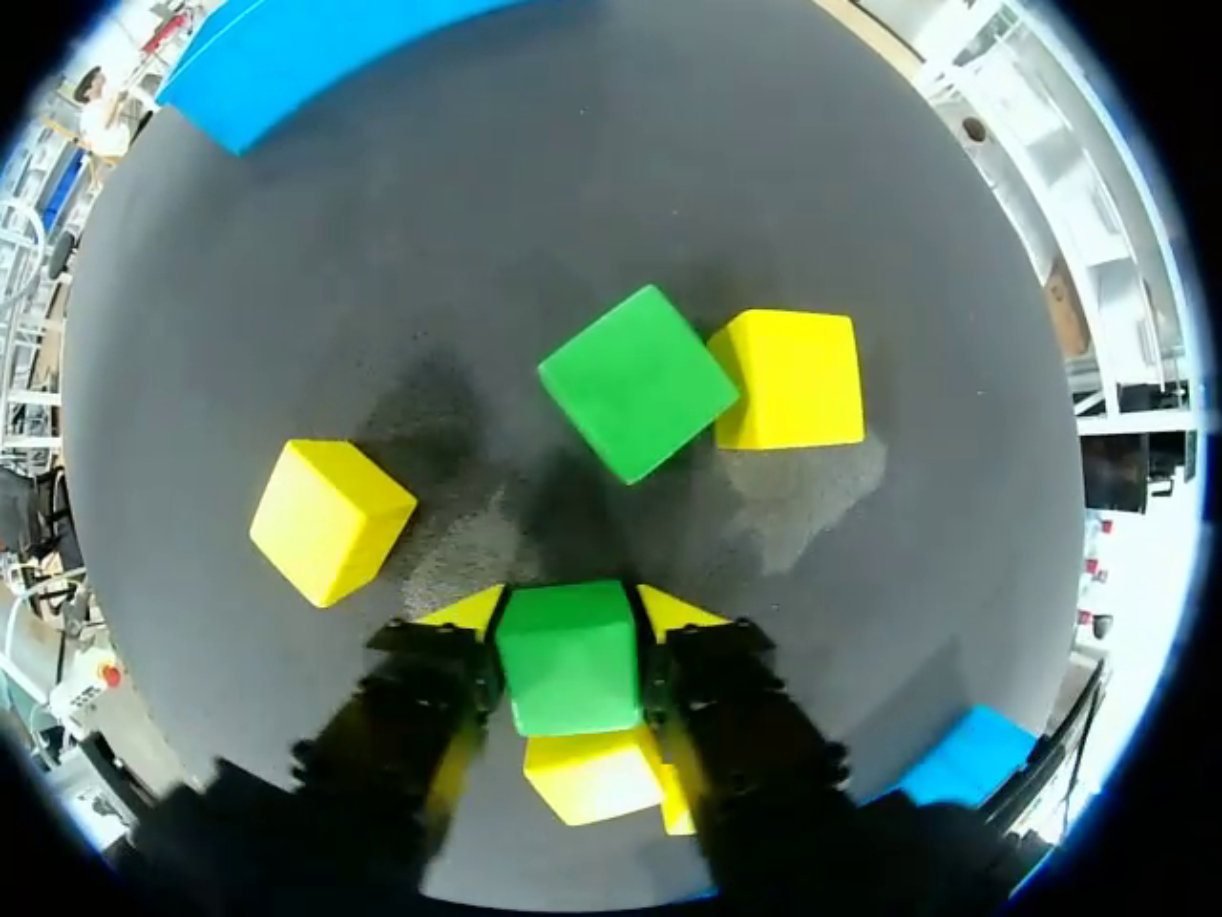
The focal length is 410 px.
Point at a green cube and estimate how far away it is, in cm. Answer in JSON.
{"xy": [638, 383], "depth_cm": 7.3}
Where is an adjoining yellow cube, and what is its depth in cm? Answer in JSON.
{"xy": [600, 774], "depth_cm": 7.2}
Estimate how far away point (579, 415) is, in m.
0.074
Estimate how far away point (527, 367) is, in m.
0.103
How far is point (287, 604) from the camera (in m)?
0.105
